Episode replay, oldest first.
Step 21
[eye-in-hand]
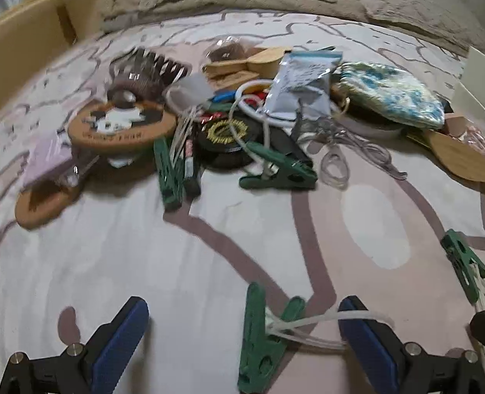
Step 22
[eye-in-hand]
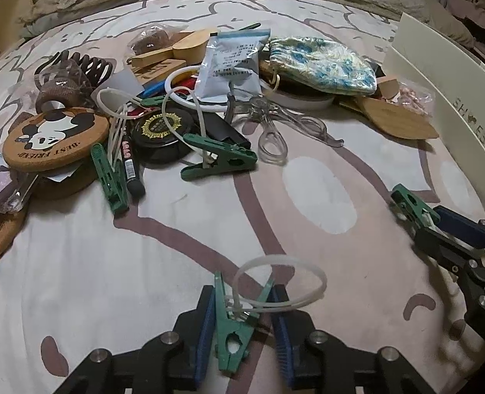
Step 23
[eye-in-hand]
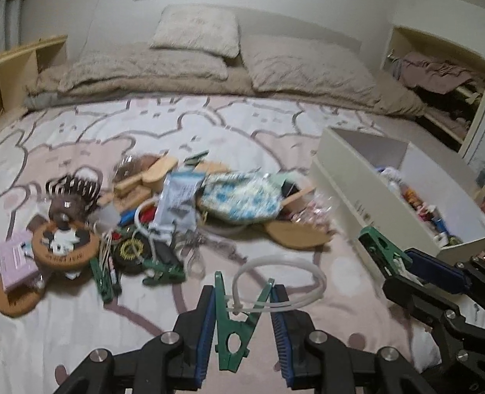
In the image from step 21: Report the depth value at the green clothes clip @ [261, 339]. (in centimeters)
About 9.7 centimeters.

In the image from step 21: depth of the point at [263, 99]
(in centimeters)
Around 23.1 centimeters.

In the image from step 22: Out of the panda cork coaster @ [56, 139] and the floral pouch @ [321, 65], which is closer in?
Pretty sure it's the panda cork coaster.

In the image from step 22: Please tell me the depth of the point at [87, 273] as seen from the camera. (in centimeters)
11.9 centimeters, roughly.

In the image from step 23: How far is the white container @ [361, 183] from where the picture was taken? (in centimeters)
Approximately 32.5 centimeters.

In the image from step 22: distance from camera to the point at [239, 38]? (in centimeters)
I'd estimate 21.1 centimeters.

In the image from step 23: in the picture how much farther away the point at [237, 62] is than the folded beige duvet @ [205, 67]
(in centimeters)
The gap is 15.9 centimeters.

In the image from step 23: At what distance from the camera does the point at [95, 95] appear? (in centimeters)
72.3 centimeters, roughly.

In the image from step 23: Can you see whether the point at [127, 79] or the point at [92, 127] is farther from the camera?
It's the point at [127, 79].

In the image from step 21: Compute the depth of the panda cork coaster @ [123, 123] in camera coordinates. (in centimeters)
It's about 17.4 centimeters away.

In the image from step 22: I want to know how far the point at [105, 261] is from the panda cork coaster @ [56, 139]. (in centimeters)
Straight line: 10.3 centimeters.

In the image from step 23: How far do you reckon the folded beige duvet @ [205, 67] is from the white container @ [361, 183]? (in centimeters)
approx 78.7 centimeters

